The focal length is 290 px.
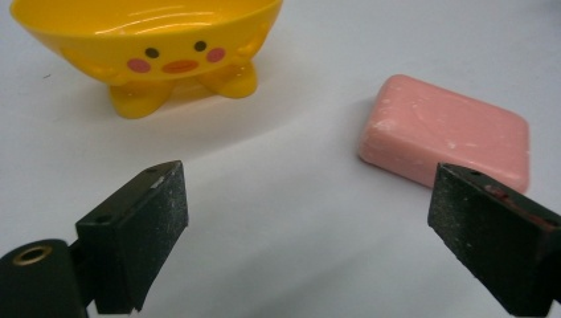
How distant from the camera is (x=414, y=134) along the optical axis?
13.6 centimetres

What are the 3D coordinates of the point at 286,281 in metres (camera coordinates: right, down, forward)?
(0.002, 0.052, 0.123)

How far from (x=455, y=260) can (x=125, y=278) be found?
0.136m

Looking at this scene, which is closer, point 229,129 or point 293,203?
point 293,203

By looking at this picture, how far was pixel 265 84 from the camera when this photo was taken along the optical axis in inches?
7.46

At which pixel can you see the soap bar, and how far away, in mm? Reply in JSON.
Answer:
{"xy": [445, 133], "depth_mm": 137}

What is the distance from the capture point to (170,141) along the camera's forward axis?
0.524 feet

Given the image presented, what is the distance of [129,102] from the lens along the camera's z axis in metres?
0.160

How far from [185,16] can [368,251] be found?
169 mm

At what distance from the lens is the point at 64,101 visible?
0.171m

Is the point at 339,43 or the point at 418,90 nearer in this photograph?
the point at 418,90

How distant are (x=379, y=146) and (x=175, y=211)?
3.95 inches

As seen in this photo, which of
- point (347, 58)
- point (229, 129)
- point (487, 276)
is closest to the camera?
point (487, 276)

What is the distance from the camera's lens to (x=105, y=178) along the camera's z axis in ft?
0.475

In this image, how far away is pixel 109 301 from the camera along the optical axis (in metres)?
0.062

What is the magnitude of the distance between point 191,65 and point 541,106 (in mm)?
229

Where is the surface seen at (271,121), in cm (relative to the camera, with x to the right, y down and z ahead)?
(-0.5, -2.3, 17.2)

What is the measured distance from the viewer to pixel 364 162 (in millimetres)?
160
